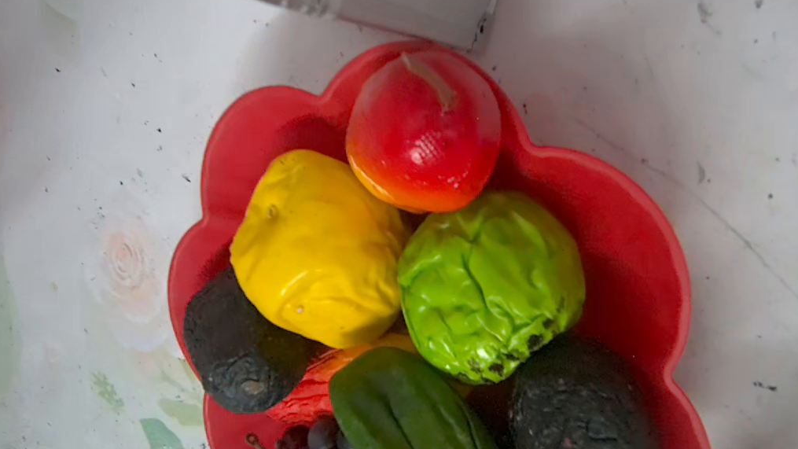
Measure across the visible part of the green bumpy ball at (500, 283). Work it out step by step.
True size ≈ 6.8 cm
Edges: (406, 320), (578, 253)
Size in the image = √((578 − 406)² + (320 − 253)²) = 185 px
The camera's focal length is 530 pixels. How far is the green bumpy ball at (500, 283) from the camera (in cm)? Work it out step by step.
Depth = focal length × true size ÷ size in the image = 530 × 6.8 ÷ 185 = 19.5 cm
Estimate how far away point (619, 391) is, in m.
0.183
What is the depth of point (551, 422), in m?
0.184
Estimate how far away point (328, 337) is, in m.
0.224
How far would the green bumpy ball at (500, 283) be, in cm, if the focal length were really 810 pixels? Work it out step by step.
Depth = focal length × true size ÷ size in the image = 810 × 6.8 ÷ 185 = 29.8 cm
